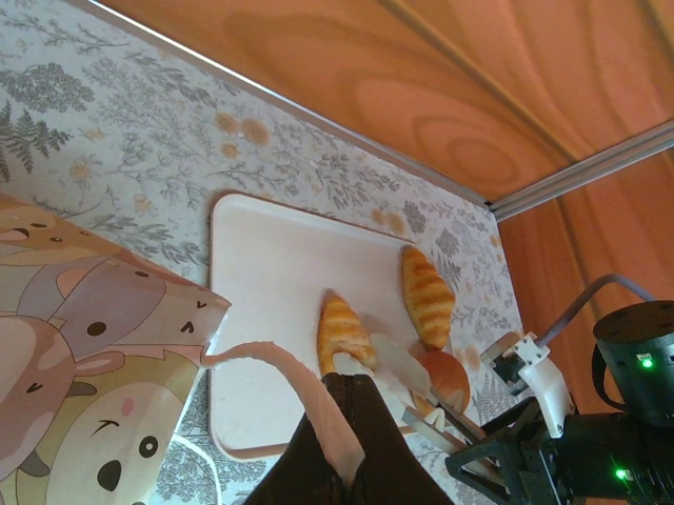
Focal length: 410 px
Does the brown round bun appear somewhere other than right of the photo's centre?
No.
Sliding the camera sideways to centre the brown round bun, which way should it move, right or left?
Right.
